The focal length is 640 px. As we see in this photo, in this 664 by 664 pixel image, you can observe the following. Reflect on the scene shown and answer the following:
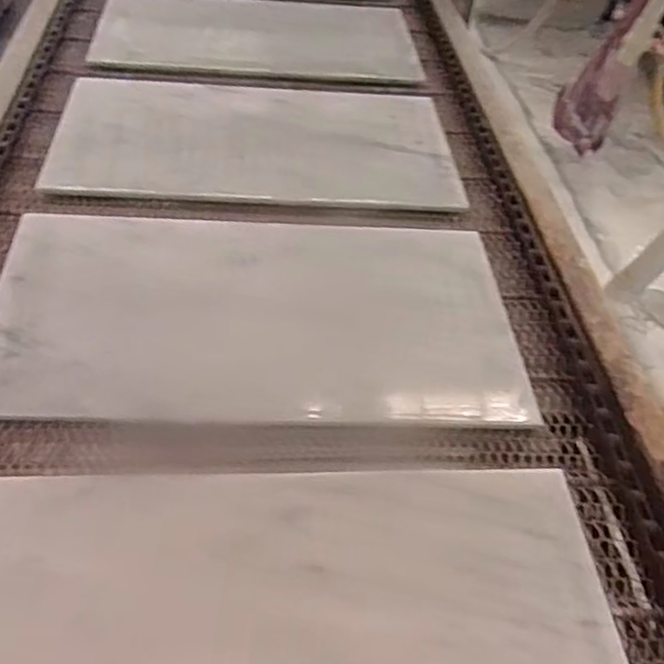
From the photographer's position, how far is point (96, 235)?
755 mm

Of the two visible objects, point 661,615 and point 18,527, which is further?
point 661,615

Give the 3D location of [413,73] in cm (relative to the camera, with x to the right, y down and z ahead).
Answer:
(14.3, -46.1, 113.2)

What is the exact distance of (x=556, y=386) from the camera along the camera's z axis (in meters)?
0.740

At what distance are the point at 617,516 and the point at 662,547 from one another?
0.044m

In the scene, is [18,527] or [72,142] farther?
[72,142]

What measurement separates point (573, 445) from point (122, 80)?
2.792ft

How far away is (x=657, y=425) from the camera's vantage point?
726 mm

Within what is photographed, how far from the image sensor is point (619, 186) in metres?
2.148

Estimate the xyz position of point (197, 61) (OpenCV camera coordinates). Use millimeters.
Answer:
(-238, -481, 1095)

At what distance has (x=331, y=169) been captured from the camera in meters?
0.913

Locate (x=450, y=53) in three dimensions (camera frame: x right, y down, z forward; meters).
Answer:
(0.221, -0.524, 1.200)

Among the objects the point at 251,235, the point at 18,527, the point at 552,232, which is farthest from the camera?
the point at 552,232

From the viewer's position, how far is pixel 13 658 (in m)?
0.497

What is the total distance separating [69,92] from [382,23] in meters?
0.622

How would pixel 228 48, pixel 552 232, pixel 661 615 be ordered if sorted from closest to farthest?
pixel 661 615
pixel 552 232
pixel 228 48

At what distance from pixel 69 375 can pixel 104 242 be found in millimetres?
186

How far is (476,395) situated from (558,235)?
1.009 ft

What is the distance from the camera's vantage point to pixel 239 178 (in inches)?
34.56

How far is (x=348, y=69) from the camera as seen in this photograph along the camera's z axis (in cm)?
113.9

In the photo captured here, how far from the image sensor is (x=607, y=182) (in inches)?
84.87

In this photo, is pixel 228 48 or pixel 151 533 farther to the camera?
pixel 228 48

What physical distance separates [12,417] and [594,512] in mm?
588
